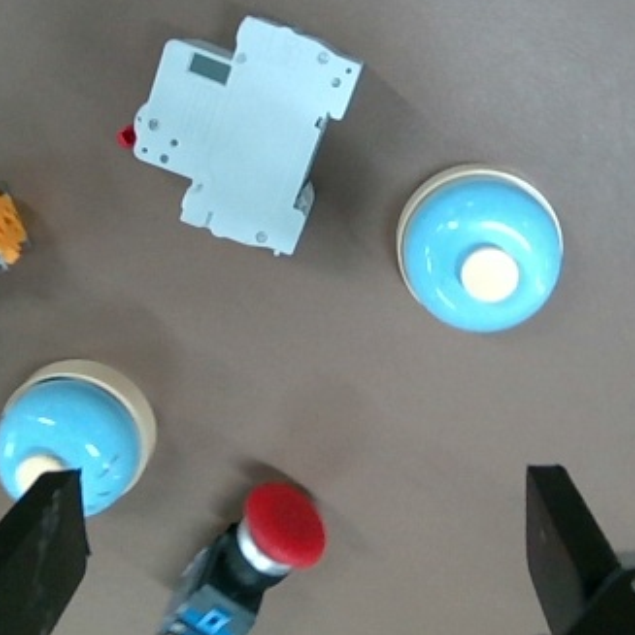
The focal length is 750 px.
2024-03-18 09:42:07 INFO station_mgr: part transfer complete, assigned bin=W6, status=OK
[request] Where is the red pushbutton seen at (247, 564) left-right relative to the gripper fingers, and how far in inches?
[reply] 1.2 inches left to line up with the red pushbutton seen at (247, 564).
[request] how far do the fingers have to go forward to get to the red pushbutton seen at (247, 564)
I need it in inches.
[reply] About 5.0 inches along the axis.
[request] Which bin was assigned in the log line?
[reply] W6
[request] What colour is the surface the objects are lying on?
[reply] Greyish brown
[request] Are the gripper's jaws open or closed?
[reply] Open
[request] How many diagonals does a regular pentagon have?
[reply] A regular pentagon has five diagonals.
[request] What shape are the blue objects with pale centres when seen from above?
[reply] Round, domed
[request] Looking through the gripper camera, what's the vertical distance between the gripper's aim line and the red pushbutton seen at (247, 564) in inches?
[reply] Approximately 3.9 inches down.
